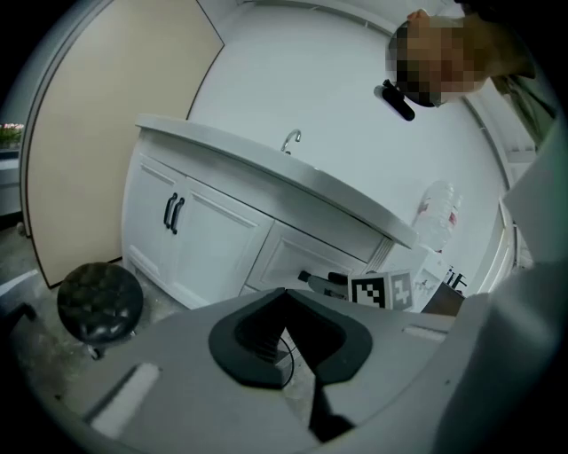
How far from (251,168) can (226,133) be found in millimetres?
100

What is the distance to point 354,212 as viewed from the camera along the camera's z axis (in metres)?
0.271

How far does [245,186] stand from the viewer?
31.8 centimetres

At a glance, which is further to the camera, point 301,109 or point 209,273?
point 301,109

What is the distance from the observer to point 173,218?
33.2 cm

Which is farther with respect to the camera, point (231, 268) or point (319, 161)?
point (319, 161)

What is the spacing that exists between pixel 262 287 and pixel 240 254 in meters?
0.119

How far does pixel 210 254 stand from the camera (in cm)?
36.4

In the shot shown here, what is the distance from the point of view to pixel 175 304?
48.9 cm

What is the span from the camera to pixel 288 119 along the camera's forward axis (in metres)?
0.670

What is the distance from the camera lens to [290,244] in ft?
1.127

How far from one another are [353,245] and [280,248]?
198mm

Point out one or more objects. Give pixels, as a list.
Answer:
- faucet [291, 140]

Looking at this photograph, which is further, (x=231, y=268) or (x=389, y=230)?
(x=231, y=268)

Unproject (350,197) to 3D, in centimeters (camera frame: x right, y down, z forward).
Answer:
(13.9, -6.1, 26.5)

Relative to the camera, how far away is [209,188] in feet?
1.062

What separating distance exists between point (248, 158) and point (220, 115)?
801 mm

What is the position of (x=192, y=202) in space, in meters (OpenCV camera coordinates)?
(-0.264, -0.066, 0.335)
